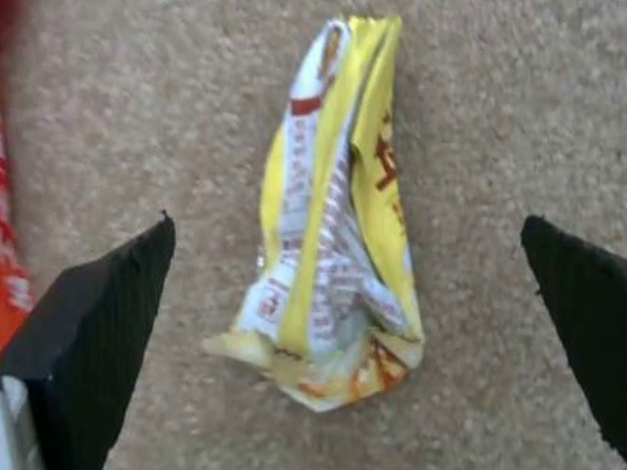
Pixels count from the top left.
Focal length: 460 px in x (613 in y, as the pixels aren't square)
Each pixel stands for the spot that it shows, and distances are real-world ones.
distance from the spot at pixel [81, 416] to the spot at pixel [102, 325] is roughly 0.014 meters
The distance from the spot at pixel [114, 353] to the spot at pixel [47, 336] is 0.016 meters.
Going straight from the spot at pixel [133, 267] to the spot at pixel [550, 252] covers 0.103 meters.
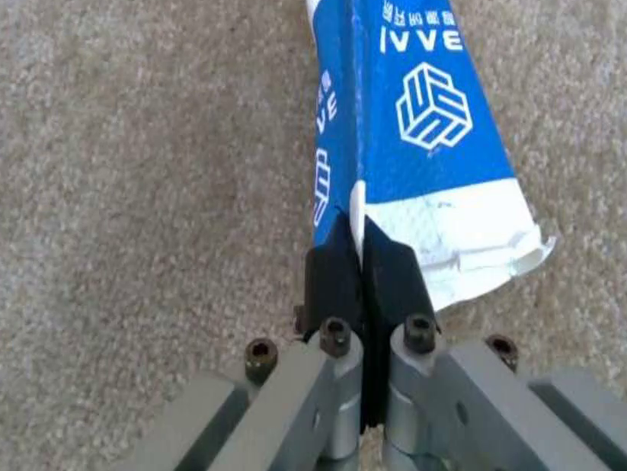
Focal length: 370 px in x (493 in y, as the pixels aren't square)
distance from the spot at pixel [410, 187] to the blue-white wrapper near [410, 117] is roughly 0.023 meters
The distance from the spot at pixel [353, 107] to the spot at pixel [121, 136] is 0.134 meters.
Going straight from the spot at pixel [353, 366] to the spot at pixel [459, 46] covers 0.125 meters.
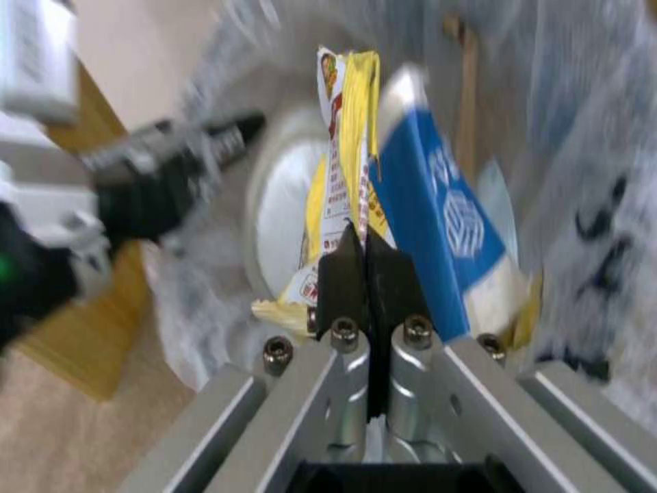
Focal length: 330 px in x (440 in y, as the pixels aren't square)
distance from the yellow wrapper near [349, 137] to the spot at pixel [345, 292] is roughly 0.062 meters
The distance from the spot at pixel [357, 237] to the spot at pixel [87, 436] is 0.621 meters.
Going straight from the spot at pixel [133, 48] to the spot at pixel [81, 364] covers 0.642 meters.
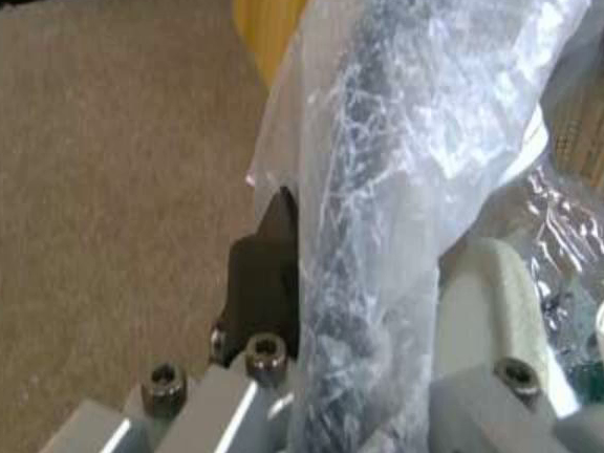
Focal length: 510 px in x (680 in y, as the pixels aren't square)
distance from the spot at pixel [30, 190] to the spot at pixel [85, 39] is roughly 0.216 meters
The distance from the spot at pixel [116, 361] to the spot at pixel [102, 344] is 0.018 meters.
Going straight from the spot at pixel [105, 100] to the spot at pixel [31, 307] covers 0.235 meters.
